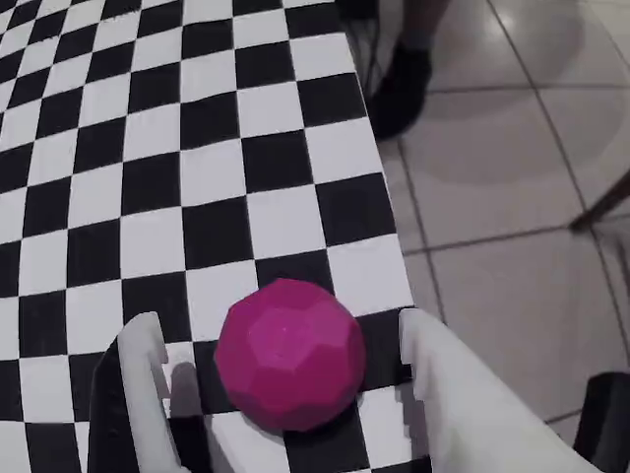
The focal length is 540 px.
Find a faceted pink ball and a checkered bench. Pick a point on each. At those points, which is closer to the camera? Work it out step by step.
Faceted pink ball: at (287, 353), depth: about 10.5 cm
Checkered bench: at (149, 148), depth: about 16.3 cm
Comparison: 10.5 < 16.3
Closer: faceted pink ball
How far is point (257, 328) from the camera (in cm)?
10.7
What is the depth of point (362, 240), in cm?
15.2
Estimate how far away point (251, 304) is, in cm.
11.2
